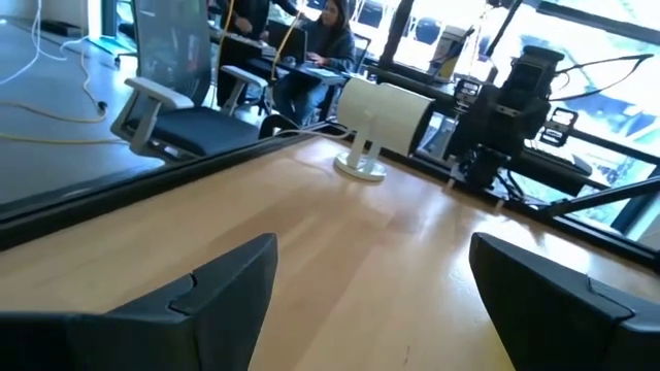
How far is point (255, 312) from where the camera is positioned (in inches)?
3.43

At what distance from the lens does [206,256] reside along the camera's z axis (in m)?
0.322

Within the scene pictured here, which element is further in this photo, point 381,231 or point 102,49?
point 102,49

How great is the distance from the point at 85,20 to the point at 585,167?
524.9cm

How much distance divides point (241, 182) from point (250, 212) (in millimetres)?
76

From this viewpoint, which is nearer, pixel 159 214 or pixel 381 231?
pixel 159 214

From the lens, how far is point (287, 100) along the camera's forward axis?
256.8cm

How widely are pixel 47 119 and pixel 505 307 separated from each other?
3.209 m

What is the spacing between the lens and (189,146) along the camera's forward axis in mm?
1495

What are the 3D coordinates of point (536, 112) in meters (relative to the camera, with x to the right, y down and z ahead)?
(0.311, -0.117, 0.506)

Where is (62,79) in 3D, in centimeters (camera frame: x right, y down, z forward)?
(-256.1, -103.6, 312.5)

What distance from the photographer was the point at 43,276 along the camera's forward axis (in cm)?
24.9

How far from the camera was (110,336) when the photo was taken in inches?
1.63

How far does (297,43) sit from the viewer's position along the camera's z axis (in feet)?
7.461

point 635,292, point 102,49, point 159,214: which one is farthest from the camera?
point 102,49

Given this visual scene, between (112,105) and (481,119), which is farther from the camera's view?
(112,105)

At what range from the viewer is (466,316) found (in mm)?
356

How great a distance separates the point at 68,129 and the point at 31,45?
2.195 m

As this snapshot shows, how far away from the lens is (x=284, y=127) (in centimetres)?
68.5

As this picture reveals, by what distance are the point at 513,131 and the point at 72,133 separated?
2.814m

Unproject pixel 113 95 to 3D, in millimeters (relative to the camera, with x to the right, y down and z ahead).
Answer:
(-2051, -880, 3096)

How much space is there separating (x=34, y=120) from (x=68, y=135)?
316mm

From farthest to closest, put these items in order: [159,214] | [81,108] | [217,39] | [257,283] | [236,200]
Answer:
[81,108] → [217,39] → [236,200] → [159,214] → [257,283]
